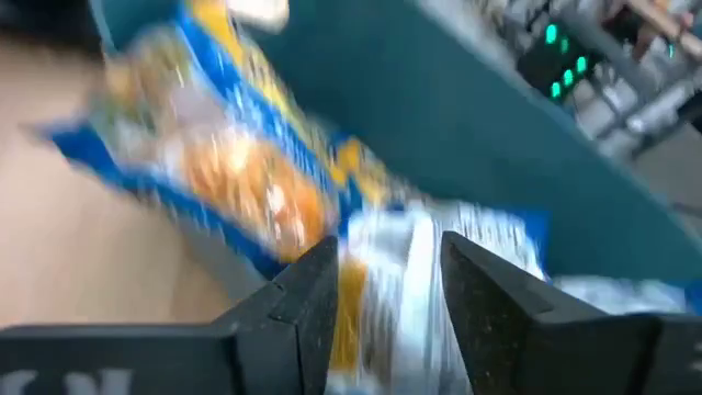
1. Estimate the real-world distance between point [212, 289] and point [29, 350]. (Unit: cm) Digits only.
16.6
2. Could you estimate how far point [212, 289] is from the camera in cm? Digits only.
19.2
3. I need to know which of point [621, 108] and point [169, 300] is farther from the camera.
point [621, 108]
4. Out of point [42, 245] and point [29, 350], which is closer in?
point [29, 350]
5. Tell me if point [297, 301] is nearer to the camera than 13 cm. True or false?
true
